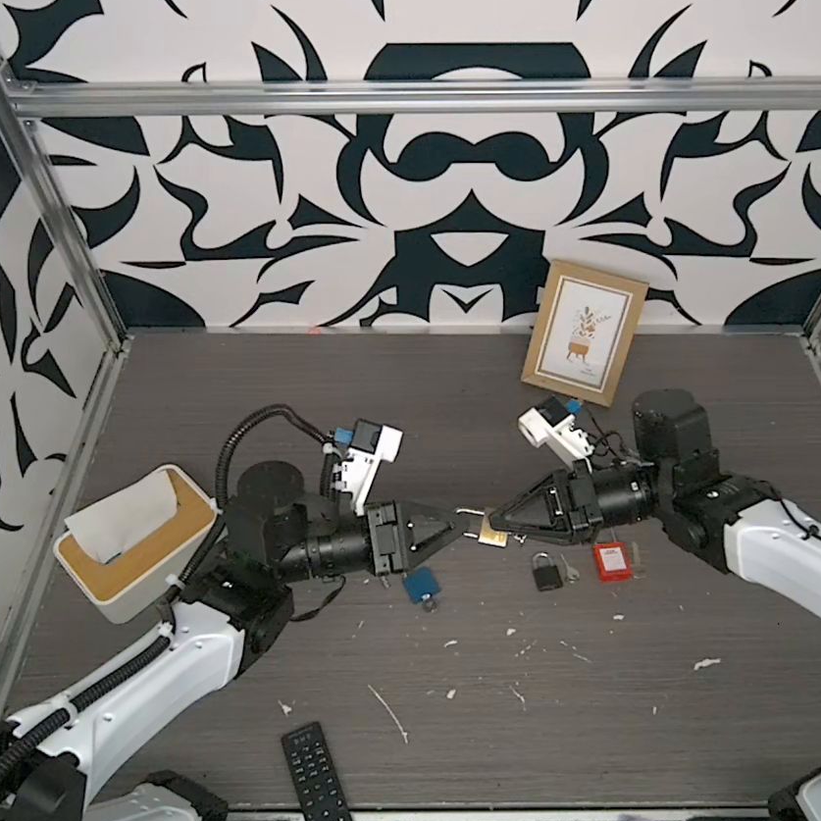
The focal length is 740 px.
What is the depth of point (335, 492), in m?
0.713
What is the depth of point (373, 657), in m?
0.892
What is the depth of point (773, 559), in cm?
58.8
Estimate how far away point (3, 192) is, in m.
0.999
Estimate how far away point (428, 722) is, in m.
0.851
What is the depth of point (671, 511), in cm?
67.0
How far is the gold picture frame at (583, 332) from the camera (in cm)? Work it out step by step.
Opposite edges: (533, 319), (633, 345)
Physical size ≈ 15.1 cm
Size in pixels = sqrt((633 - 533)^2 + (345 - 319)^2) = 103 px
Depth = focal length * physical size / size in pixels = 740 * 15.1 / 103 = 108.5 cm
